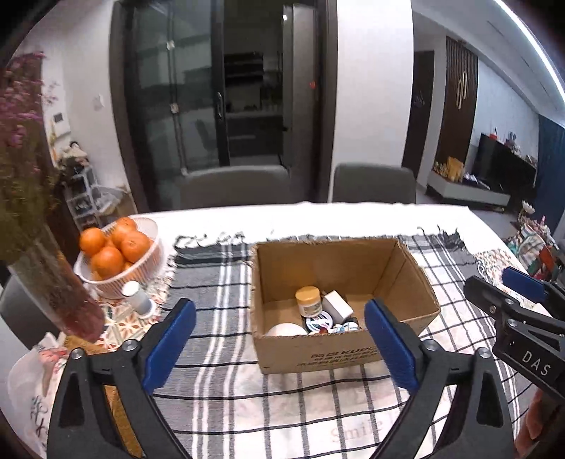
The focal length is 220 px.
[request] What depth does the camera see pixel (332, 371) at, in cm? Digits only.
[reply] 29.1
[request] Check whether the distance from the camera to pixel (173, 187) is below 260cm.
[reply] yep
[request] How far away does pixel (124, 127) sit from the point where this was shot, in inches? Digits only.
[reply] 44.4
